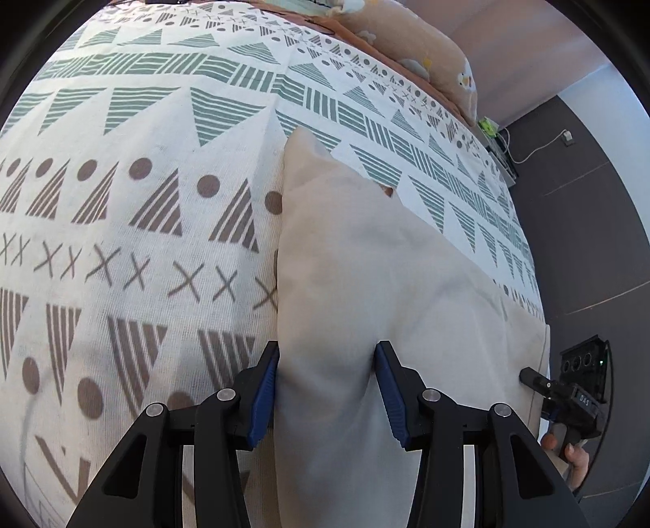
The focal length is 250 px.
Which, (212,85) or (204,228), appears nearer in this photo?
(204,228)

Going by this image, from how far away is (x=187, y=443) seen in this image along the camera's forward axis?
6.2 cm

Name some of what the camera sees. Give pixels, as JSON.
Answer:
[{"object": "pillows", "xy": [414, 45]}]

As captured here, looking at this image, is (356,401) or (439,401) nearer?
(439,401)

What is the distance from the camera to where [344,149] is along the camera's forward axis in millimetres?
208

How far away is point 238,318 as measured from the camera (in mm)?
110

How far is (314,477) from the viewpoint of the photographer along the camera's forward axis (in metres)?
0.09

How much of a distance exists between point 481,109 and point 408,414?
1.79m

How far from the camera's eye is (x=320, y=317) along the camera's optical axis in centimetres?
11.7

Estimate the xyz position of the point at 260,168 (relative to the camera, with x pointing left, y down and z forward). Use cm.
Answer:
(4.2, -7.3, 14.4)

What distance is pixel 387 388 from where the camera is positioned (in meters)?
0.10

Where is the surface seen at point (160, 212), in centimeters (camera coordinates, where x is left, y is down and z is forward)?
(8.4, -3.5, 10.3)

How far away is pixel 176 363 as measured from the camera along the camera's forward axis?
88 millimetres

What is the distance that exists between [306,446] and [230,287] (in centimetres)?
8.2

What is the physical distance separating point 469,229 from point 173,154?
1.121ft

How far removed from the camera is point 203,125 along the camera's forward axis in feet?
0.43

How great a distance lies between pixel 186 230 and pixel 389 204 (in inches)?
5.39

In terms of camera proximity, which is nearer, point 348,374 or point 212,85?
point 348,374
